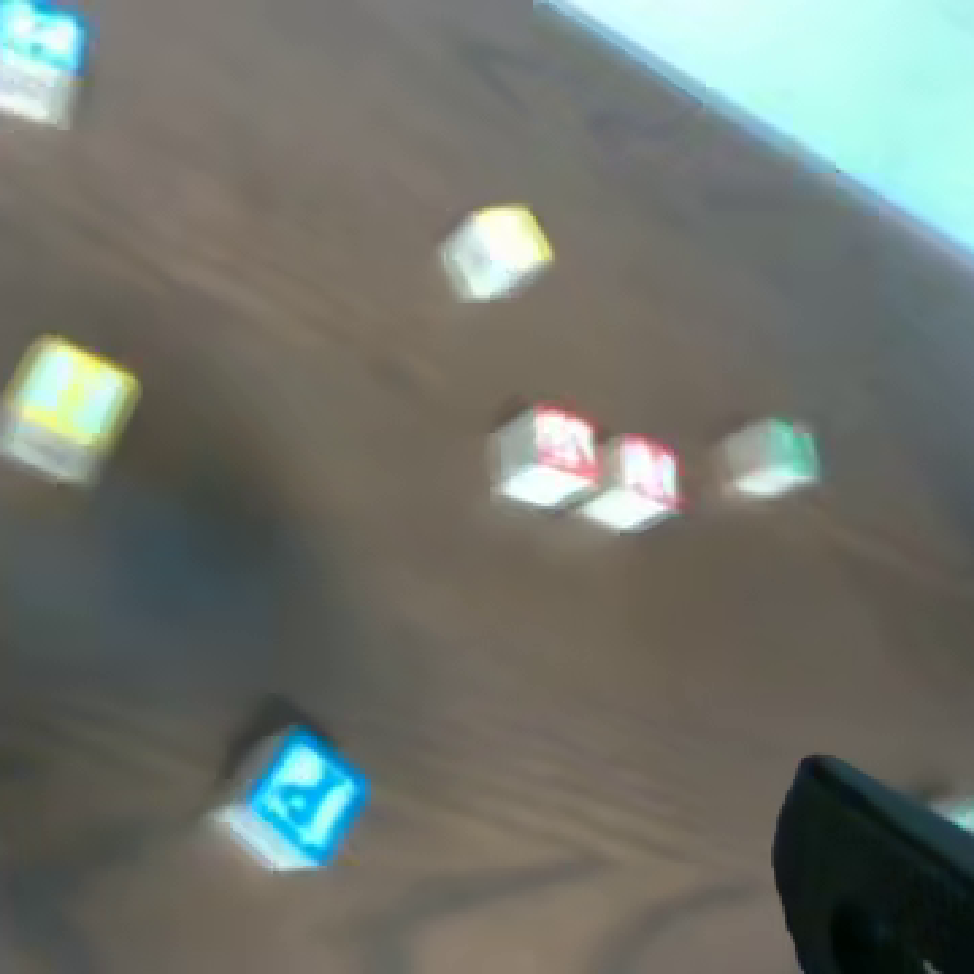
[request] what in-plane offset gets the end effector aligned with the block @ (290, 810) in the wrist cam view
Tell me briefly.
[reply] About 2 cm left and 13 cm down.
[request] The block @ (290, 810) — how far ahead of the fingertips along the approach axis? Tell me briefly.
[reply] It's 12 cm.
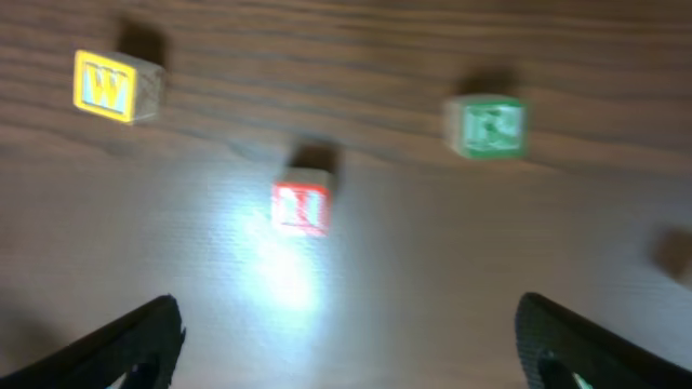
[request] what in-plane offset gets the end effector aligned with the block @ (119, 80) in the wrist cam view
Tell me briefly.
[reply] About 12 cm left and 5 cm up.
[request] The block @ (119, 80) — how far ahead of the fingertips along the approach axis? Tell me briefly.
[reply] It's 11 cm.
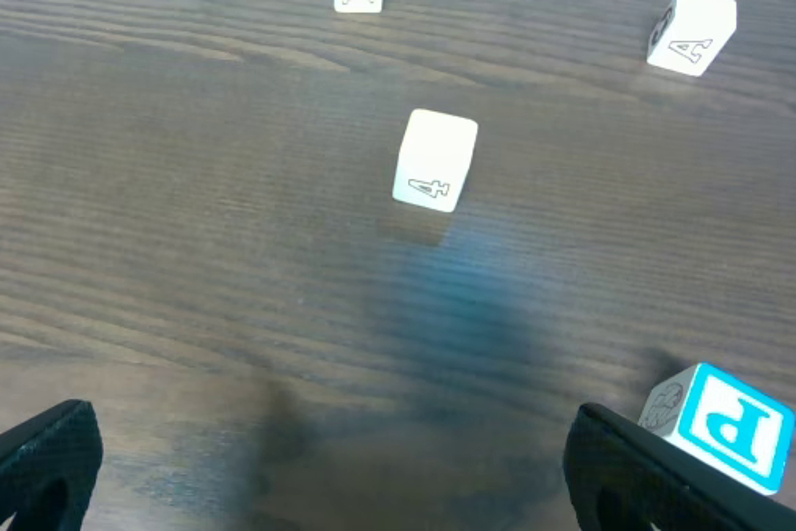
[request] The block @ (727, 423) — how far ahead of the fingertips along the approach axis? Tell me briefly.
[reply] It's 5 cm.
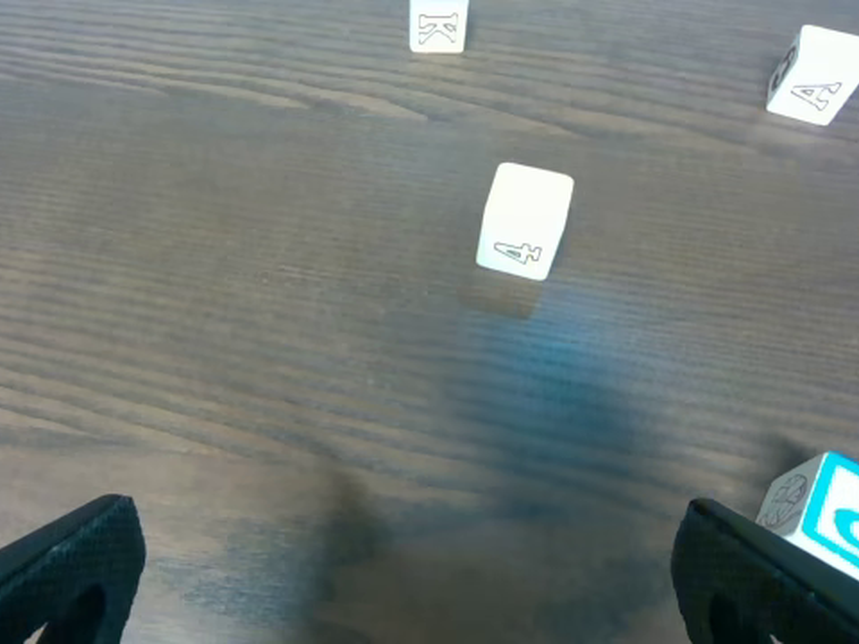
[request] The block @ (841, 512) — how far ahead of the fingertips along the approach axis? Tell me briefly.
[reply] It's 5 cm.
